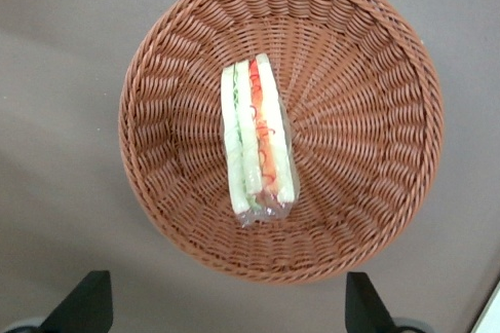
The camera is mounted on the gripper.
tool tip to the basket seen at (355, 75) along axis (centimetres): 23.9
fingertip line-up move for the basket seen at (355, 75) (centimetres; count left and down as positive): -10.5, -8.6
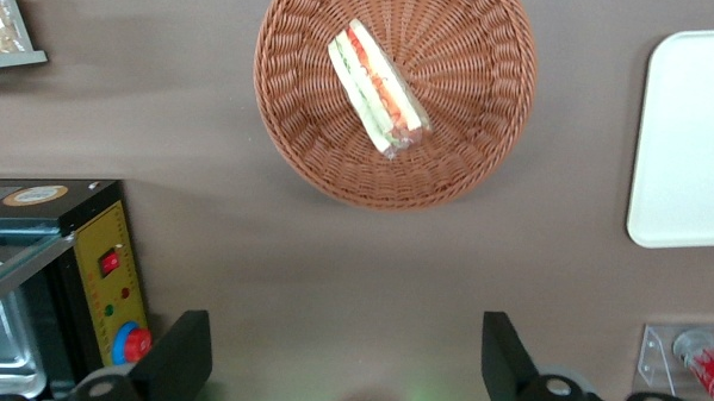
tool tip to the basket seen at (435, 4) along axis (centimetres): 36.2
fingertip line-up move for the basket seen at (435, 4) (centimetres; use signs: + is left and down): -6.9, -17.2
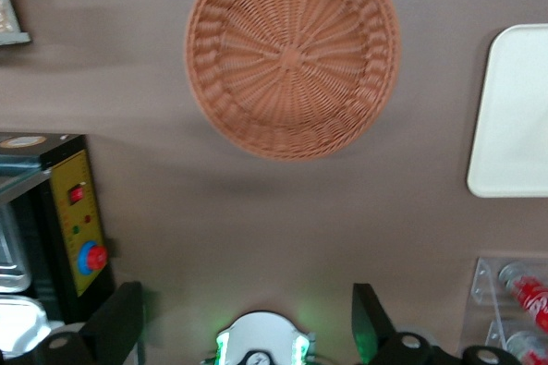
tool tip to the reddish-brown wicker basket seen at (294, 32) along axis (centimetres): 38.9
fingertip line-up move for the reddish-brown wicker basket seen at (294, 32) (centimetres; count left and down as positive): -3.9, -19.4
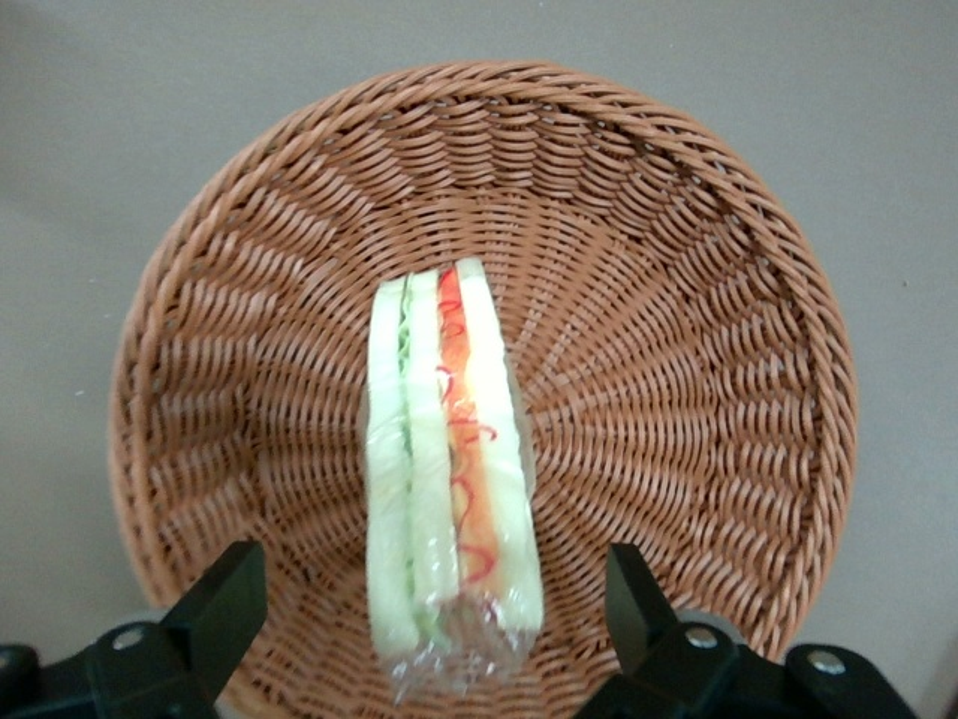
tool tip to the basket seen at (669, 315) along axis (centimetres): 11.5
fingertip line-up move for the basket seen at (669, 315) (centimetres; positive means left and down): -9.9, -5.8
